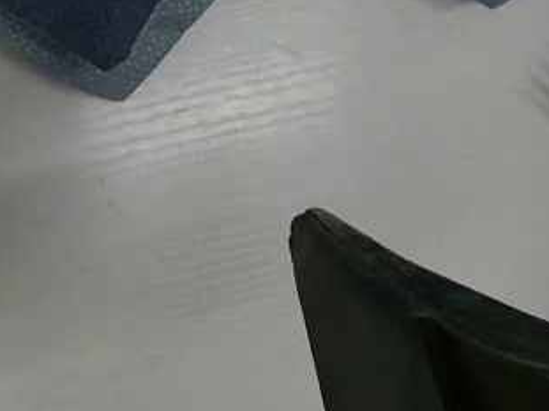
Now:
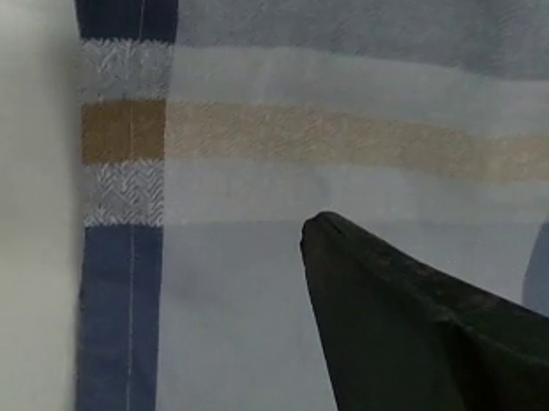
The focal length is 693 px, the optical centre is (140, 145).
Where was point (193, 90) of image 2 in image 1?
out of view
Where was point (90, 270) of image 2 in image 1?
out of view
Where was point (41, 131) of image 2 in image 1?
out of view
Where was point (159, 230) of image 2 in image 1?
out of view
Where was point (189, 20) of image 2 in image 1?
out of view
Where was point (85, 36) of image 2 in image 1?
out of view
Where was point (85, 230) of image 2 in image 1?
out of view
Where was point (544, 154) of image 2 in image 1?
out of view
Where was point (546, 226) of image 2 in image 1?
out of view
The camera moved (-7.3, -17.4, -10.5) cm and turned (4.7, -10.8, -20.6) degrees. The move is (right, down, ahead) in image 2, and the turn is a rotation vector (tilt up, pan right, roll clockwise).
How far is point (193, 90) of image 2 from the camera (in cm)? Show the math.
In image 1: out of view, so can't triangulate
Depth ≈ 25.0 cm
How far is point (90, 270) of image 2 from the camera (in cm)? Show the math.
In image 1: out of view, so can't triangulate
Depth ≈ 26.8 cm
